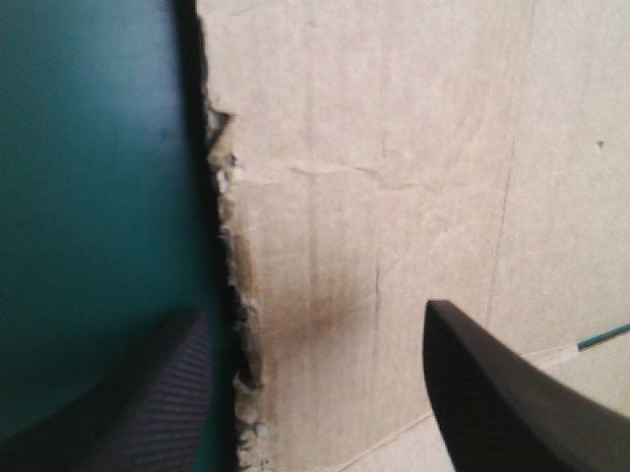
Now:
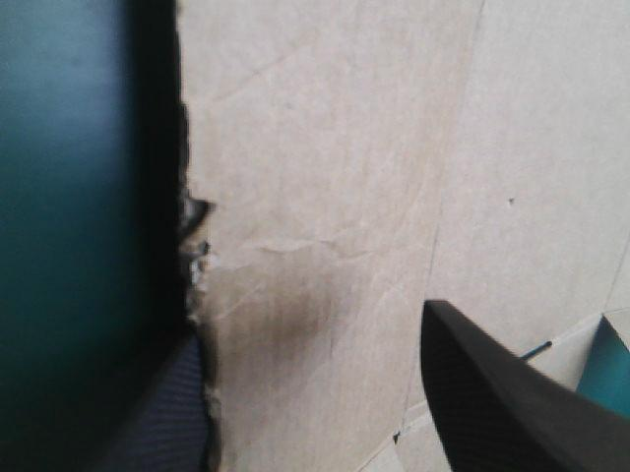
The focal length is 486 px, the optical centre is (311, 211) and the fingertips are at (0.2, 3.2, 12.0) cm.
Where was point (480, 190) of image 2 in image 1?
[561, 130]
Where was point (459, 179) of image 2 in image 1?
[533, 116]
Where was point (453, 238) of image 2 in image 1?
[529, 183]
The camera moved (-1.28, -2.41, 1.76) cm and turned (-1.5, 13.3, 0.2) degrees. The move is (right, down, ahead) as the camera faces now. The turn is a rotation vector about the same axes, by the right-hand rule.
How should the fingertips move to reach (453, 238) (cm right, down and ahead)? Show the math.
Same point in image 1: (529, 183)
Lens distortion: small
Corrected for the turn = (529, 183) rotated by (1.5, -13.3, -0.2) degrees = (404, 172)
Disparity in y = 172 - 238 = -66 px
Pixels from centre = 172 - 211 = -39 px
Depth = (focal length × move down - pixels from centre × move ahead) / disparity = (486 × (-2.41) - (-39) × 1.76) / (-66) = (-1171.26 - (-68.64)) / (-66) = -1102.62 / (-66) = 16.7 cm
Right of the camera = (x - centre x) × depth / focal length = (453 - 311) × 16.7 / 486 = 4.9 cm
Down from the camera = (y - centre y) × depth / focal length = (238 - 211) × 16.7 / 486 = 0.9 cm
From the fingertips = (right, down, depth) - fingertips = (4.9, 0.9, 16.7) - (0.2, 3.2, 12.0) = (4.7, -2.3, 4.7) cm
Between the fingers? no
